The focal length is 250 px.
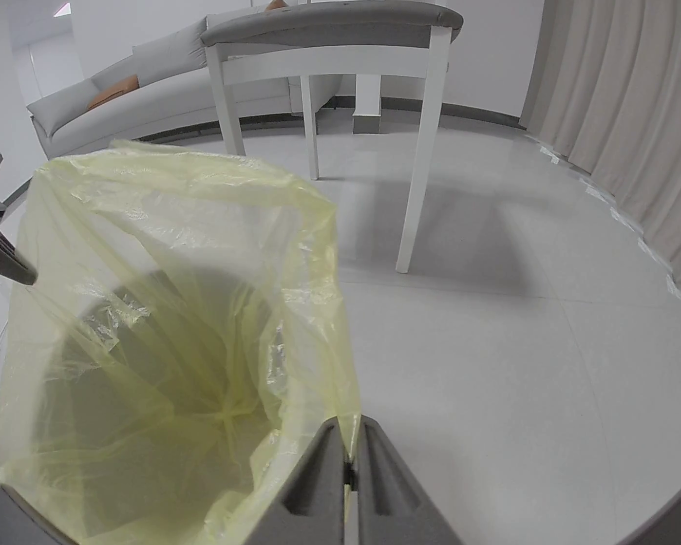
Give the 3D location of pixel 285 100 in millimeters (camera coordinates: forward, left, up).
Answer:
(1097, 275, 850)

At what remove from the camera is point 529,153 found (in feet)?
3.794

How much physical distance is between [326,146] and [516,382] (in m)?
1.105

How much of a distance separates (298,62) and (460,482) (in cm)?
60.5

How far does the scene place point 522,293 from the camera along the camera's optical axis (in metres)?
0.457

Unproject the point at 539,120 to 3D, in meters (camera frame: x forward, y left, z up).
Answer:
(1.292, -1.364, 1.074)

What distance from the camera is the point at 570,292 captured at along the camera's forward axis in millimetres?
450

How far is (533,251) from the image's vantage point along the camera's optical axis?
55.1 cm

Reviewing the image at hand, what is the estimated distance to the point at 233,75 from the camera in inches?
12.75

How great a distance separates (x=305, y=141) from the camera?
1154 millimetres

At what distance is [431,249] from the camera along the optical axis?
559 millimetres

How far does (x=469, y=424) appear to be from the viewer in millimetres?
295

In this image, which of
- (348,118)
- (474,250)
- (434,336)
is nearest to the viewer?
(434,336)

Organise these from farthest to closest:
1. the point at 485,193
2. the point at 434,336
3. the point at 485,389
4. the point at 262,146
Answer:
the point at 262,146, the point at 485,193, the point at 434,336, the point at 485,389

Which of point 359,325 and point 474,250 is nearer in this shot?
point 359,325

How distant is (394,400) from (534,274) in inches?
17.58

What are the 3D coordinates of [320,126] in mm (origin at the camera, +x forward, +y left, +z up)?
(1345, 120, 845)

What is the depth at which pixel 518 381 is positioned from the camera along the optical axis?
0.330m

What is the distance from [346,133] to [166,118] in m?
1.041

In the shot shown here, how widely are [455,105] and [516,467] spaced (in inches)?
86.32

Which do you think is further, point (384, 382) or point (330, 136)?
point (330, 136)

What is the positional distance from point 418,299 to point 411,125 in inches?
51.89

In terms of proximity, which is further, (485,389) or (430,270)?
(430,270)
